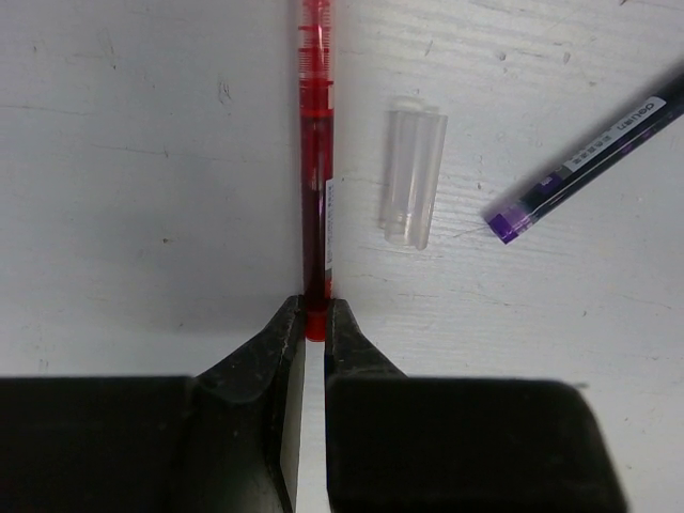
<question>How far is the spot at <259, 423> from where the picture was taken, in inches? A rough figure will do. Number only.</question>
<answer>3</answer>
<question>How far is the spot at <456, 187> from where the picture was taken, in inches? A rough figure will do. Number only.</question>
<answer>5</answer>
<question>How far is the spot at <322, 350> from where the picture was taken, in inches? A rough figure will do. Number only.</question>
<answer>6</answer>
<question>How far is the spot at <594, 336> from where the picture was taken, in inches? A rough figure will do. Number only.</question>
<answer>6</answer>
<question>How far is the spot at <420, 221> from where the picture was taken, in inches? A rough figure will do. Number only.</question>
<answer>5</answer>
